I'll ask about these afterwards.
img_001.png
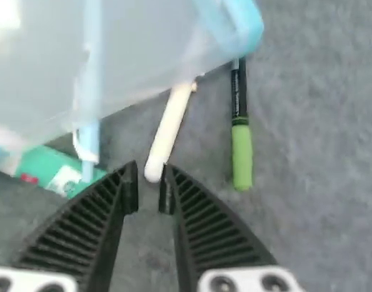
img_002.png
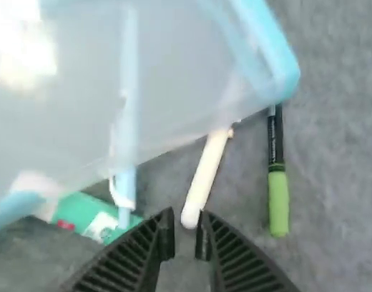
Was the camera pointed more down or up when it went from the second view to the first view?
Down
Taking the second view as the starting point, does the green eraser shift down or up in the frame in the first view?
Up
